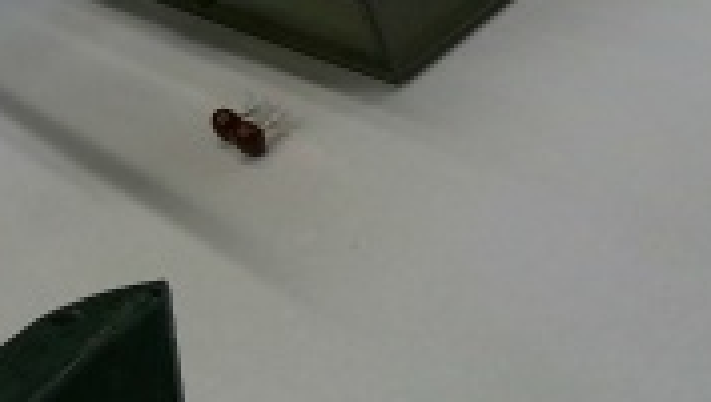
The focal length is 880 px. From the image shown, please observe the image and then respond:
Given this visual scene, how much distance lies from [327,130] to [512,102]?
0.061 m

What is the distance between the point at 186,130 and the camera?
316 millimetres

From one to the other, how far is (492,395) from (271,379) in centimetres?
5.5

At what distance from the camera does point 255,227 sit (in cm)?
26.0

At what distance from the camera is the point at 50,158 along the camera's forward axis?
33.3cm

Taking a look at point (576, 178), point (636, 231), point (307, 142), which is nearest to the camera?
point (636, 231)

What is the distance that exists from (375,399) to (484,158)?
0.084 metres

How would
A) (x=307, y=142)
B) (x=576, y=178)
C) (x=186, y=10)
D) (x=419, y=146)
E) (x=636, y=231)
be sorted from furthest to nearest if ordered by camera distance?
(x=186, y=10) → (x=307, y=142) → (x=419, y=146) → (x=576, y=178) → (x=636, y=231)

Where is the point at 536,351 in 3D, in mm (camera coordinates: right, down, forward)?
(40, 33, 188)

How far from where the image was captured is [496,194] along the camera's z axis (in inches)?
9.18

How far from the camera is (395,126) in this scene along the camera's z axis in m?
0.275

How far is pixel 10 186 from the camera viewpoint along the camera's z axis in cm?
32.8

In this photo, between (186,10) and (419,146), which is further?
(186,10)

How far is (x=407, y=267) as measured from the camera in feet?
0.733

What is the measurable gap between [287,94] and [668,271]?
162 mm

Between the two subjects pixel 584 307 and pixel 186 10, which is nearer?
pixel 584 307

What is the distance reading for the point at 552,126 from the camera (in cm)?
24.7

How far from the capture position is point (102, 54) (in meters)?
0.389

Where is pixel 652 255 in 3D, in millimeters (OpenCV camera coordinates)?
(70, 13, 196)

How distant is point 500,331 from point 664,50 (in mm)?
115

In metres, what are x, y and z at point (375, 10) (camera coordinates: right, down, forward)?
(0.007, -0.057, 0.271)

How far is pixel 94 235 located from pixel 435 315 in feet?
0.412
